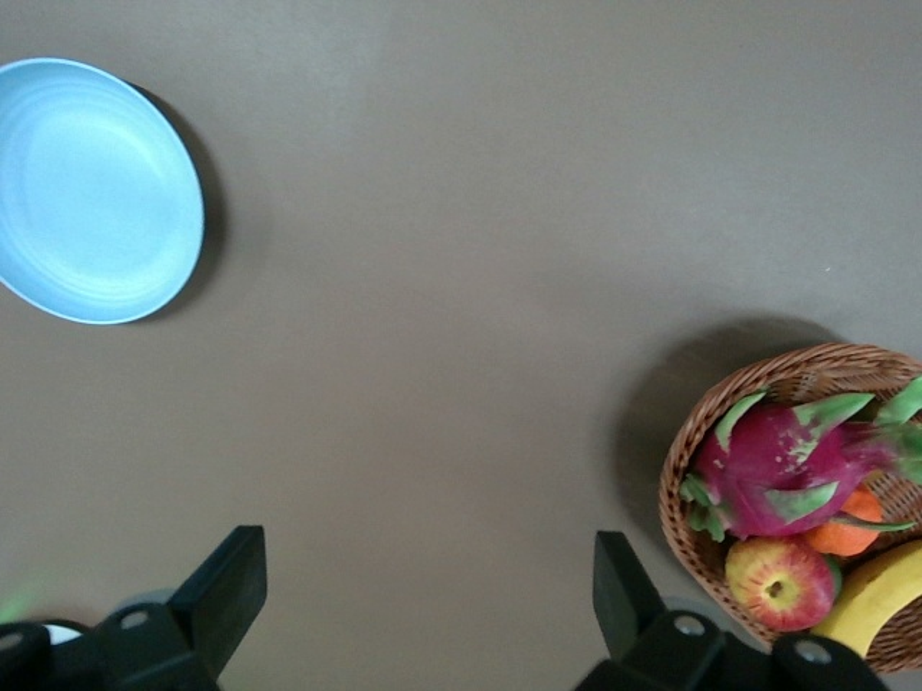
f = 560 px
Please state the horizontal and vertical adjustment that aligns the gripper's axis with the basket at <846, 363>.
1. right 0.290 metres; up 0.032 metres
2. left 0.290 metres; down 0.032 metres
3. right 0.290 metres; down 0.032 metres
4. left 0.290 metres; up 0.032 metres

1

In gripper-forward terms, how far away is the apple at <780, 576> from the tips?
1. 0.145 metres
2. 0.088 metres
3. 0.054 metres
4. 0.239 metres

4

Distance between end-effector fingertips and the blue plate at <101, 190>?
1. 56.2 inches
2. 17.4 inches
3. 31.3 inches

2

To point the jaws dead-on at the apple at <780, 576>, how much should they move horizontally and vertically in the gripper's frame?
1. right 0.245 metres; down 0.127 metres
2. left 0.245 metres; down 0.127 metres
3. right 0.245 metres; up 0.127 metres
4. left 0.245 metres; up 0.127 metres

1

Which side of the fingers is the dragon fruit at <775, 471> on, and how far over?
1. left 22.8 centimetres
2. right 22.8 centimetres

2

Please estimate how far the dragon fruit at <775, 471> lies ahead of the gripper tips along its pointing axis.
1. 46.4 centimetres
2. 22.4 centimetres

2

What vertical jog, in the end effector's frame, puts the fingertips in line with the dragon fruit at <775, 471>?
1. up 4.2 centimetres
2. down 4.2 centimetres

2

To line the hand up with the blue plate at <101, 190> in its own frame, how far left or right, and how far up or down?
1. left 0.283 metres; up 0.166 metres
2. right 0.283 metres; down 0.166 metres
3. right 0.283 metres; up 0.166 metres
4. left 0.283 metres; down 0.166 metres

1

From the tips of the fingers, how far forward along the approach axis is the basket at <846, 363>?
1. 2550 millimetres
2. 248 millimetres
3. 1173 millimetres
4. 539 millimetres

2

